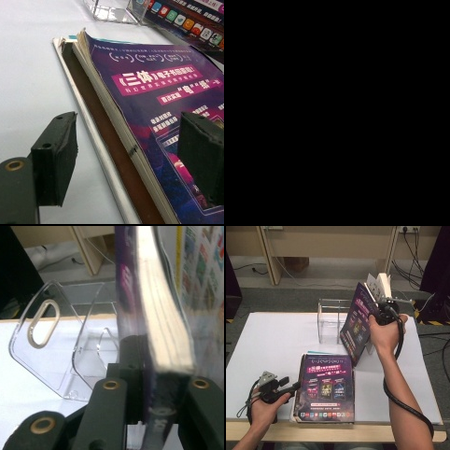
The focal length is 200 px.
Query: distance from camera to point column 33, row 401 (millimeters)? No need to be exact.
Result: about 364 millimetres
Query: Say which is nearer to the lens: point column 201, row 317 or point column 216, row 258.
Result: point column 216, row 258
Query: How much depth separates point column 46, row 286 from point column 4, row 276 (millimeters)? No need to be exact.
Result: about 1148 millimetres
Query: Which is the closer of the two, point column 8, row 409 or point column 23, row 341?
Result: point column 23, row 341
